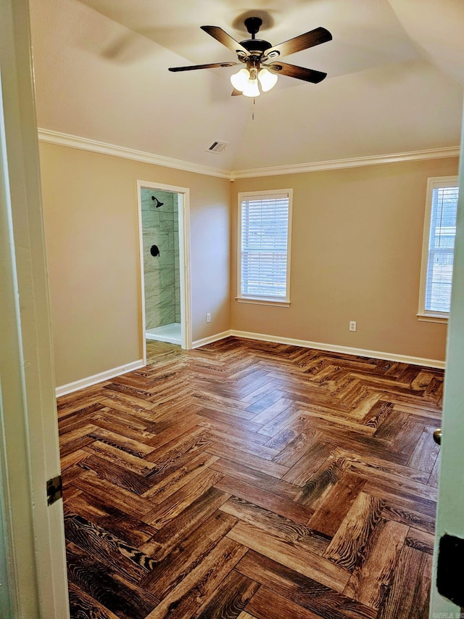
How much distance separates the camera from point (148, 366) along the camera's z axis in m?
4.61

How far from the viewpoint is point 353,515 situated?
212 centimetres

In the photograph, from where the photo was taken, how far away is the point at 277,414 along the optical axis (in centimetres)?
336

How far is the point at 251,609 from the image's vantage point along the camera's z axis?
61.8 inches

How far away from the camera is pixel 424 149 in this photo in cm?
428

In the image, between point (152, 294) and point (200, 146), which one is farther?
point (152, 294)

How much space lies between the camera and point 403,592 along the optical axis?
1.66 meters

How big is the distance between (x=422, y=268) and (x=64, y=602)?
464 centimetres

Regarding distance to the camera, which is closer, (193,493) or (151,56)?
(193,493)

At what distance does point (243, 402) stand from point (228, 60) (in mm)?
3126

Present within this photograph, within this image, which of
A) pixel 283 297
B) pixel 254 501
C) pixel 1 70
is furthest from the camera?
pixel 283 297

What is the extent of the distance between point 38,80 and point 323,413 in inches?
141

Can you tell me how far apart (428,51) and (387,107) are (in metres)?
1.05

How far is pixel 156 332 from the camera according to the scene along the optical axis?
6242mm

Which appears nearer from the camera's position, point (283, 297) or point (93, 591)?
point (93, 591)

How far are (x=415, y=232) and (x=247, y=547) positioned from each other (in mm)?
3922

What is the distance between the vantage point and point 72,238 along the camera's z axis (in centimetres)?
369

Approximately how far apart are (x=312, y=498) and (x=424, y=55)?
3437 millimetres

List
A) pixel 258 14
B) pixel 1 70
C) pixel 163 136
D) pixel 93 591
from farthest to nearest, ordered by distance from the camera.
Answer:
pixel 163 136
pixel 258 14
pixel 93 591
pixel 1 70

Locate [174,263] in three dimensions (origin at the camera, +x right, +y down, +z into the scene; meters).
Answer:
(-1.04, -0.82, 6.81)

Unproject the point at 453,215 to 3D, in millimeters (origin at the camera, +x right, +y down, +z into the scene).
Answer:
(2546, -1075, 4352)

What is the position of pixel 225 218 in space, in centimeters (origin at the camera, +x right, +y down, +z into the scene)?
(-9, -137, 572)

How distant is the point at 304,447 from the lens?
111 inches
